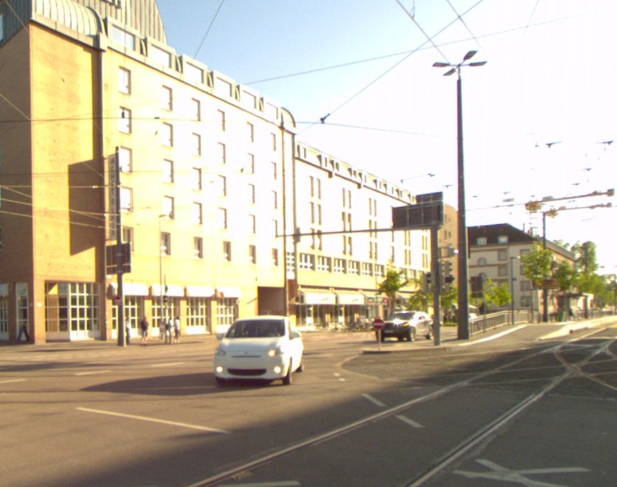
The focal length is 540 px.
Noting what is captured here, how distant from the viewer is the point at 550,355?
17014mm

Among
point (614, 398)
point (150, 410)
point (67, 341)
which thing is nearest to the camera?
point (150, 410)

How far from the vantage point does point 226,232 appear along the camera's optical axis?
45985 millimetres

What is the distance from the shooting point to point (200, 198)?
4361 cm

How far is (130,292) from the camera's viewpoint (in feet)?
115

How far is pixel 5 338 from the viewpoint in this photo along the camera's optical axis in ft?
103

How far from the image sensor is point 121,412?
849 centimetres

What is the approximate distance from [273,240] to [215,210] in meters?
9.23

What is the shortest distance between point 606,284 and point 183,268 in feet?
209

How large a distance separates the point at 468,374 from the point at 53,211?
26.4 meters

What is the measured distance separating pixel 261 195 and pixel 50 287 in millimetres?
24110

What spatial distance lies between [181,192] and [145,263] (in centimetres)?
694

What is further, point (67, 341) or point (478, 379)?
point (67, 341)

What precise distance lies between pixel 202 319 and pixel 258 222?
1188 cm

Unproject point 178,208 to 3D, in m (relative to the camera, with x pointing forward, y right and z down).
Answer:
(40.74, -10.00, -2.83)

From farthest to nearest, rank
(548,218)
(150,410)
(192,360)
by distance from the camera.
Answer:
1. (548,218)
2. (192,360)
3. (150,410)

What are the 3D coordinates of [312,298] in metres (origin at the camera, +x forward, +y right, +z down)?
(60.90, -0.06, 5.94)

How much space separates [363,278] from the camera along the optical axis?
70623 mm

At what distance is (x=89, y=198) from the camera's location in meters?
33.2

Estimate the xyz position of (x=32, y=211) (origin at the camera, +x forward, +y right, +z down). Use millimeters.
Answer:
(29381, -16164, -2205)

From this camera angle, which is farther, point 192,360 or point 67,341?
point 67,341

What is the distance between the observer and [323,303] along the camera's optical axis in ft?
206

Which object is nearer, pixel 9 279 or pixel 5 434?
pixel 5 434
